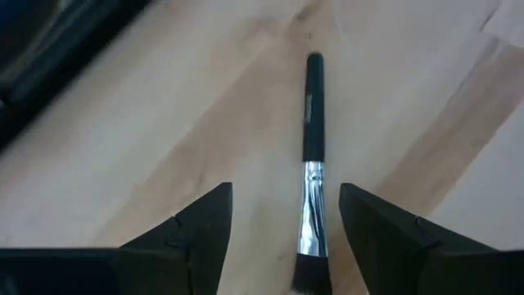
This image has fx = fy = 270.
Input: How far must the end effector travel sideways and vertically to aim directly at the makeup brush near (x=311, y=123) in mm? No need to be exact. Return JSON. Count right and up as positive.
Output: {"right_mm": 17, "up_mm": 18}
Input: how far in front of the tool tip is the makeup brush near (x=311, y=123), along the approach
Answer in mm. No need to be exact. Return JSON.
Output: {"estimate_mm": 50}
